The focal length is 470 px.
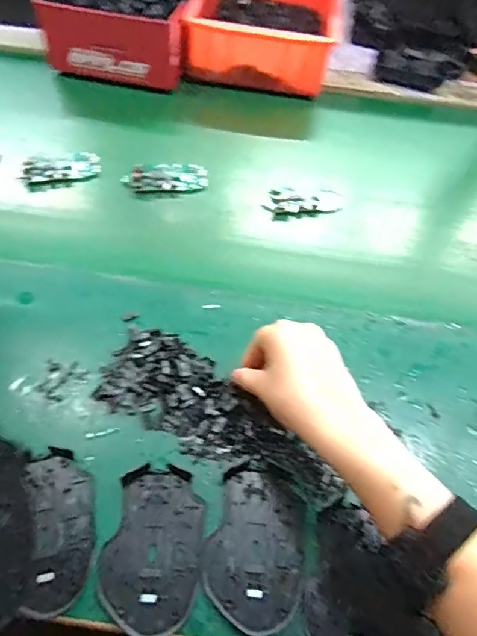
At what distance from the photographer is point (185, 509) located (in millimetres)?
370

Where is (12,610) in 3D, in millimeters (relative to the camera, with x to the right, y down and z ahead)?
(-158, 205, 319)

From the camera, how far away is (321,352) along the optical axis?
1.199ft

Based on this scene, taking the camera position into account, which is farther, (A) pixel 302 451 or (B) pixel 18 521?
(A) pixel 302 451

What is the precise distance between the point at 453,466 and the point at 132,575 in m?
0.280

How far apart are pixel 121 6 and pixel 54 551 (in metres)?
0.733

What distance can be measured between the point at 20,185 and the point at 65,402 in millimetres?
299

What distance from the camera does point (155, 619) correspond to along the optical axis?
1.080ft

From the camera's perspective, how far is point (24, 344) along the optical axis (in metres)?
0.433

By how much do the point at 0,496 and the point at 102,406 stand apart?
0.482 feet

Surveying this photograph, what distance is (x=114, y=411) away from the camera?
40.8cm

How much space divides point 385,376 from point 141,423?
0.230 m

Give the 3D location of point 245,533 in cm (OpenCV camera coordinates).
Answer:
(0.5, 16.9, 36.5)

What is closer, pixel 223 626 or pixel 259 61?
pixel 223 626

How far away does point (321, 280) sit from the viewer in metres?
0.535

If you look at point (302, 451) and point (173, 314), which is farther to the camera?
point (173, 314)

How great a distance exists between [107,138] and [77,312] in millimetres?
288

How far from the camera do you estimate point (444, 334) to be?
0.477 metres

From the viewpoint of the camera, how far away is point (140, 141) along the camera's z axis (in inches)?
24.93

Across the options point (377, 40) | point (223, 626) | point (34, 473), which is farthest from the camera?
point (377, 40)

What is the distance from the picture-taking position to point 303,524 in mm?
371

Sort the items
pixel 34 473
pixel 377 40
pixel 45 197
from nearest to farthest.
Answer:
1. pixel 34 473
2. pixel 45 197
3. pixel 377 40

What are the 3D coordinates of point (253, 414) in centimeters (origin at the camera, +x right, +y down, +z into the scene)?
(1.3, 8.4, 40.6)
